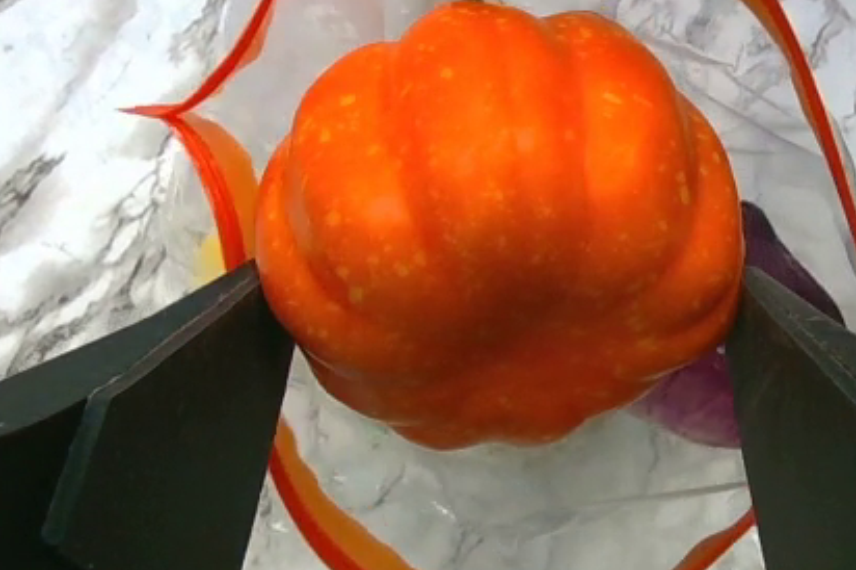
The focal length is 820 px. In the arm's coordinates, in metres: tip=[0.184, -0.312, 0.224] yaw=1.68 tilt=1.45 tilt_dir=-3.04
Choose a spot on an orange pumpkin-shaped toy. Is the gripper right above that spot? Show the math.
Orange pumpkin-shaped toy: pixel (499, 213)
Spot straight below the gripper: (504, 289)
Gap right in the image: about 0.000 m
Gap up in the image: about -0.012 m (as if seen from straight overhead; perspective puts the point's pixel above the landing spot)
Image right, in the arm's axes = (cos(yaw), sin(yaw)) = (cos(1.68), sin(1.68)) = (-0.109, 0.994)
Image up, in the arm's axes = (-sin(yaw), cos(yaw)) = (-0.994, -0.109)
Move = gap right * image right + gap up * image up = 0.000 * (-0.109, 0.994) + (-0.012) * (-0.994, -0.109) = (0.012, 0.001) m
Target = tip + move = (0.184, -0.312) + (0.012, 0.001) = (0.196, -0.311) m
Distance to move = sqrt(0.012^2 + 0.001^2) = 0.012 m
Lined up (within 0.02 m)? 0.012 < 0.02, so yes
